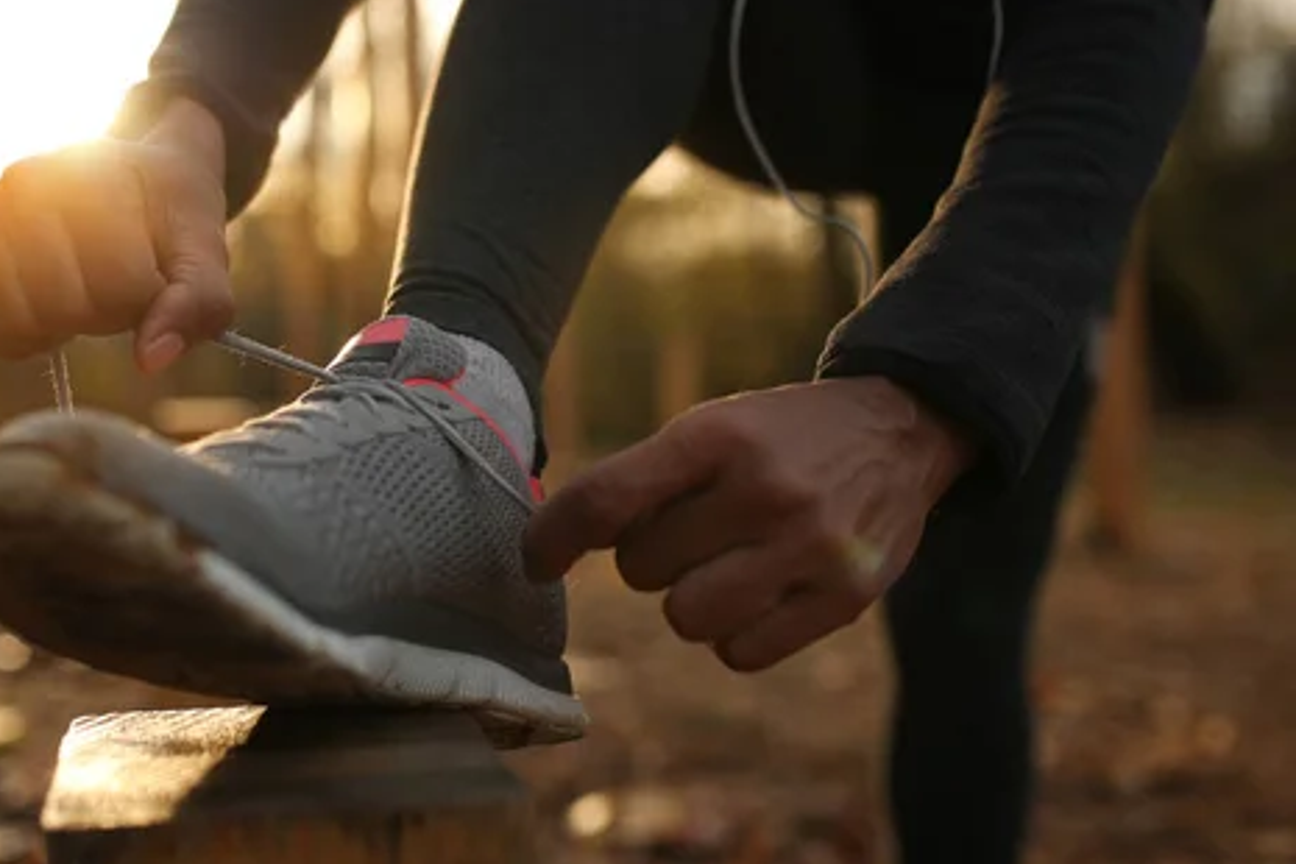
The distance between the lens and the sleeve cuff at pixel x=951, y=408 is 35.4 in.
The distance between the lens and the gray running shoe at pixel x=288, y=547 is 34.0 in.
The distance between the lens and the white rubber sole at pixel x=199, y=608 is 32.1 in.
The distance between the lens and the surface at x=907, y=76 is 52.7 in.
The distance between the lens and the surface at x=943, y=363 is 35.1 in.
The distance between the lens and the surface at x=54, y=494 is 30.9 in.
